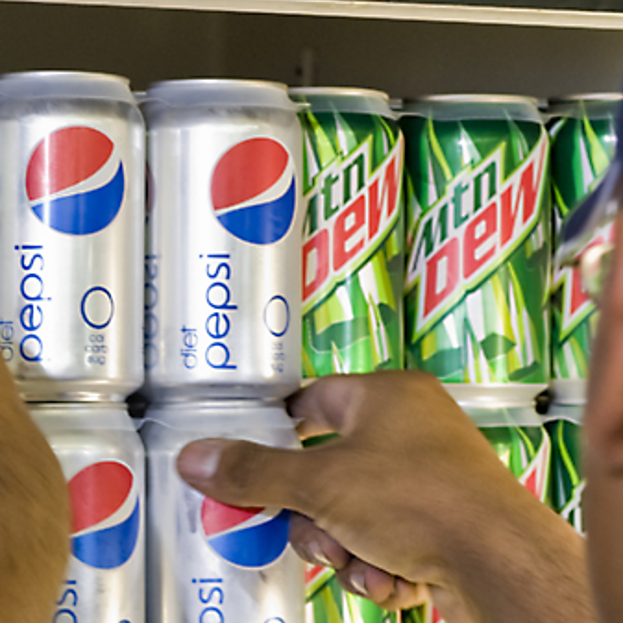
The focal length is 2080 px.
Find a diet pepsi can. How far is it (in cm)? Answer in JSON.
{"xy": [63, 230], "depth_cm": 76.6}
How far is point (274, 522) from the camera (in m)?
0.785
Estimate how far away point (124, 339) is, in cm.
77.2
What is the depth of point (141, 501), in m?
0.782
